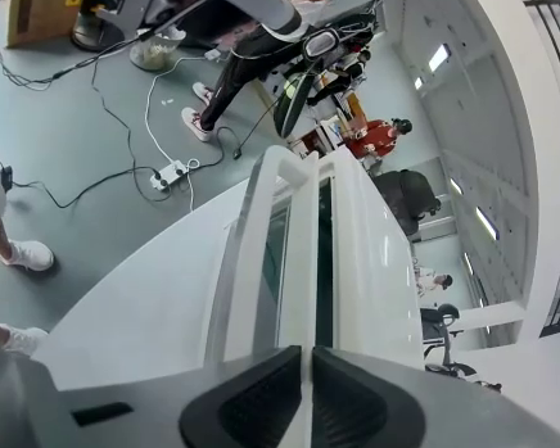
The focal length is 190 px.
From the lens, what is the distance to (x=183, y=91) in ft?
4.402

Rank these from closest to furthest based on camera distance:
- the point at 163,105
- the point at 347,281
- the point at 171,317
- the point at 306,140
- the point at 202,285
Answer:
the point at 347,281
the point at 171,317
the point at 202,285
the point at 163,105
the point at 306,140

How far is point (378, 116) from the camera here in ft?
18.215

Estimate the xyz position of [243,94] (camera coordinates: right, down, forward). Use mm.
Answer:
(-413, -1390, 1927)

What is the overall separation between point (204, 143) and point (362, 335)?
1.538m

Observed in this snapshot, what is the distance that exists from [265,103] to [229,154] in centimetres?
118.1

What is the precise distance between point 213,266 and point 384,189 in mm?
1146

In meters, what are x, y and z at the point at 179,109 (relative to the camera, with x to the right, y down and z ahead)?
(-0.739, -0.838, 1.276)

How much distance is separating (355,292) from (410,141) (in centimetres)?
721.7

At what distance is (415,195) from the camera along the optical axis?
0.964 metres

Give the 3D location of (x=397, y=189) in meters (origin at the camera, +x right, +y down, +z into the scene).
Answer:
(0.717, -0.233, 1.069)

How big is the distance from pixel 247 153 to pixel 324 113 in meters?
3.698

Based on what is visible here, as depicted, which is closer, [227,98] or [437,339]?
[227,98]

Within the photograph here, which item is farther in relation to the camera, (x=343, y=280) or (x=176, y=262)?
(x=176, y=262)

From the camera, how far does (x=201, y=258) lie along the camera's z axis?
324 mm

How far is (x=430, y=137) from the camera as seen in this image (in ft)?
16.173

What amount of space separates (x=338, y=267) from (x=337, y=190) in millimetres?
77

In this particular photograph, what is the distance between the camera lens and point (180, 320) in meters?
0.260

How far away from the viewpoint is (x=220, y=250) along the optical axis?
336mm

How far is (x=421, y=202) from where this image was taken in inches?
36.43

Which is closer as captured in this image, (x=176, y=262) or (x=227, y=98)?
(x=176, y=262)

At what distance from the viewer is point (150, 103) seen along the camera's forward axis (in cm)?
112.2

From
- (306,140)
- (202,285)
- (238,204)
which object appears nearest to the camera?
(202,285)
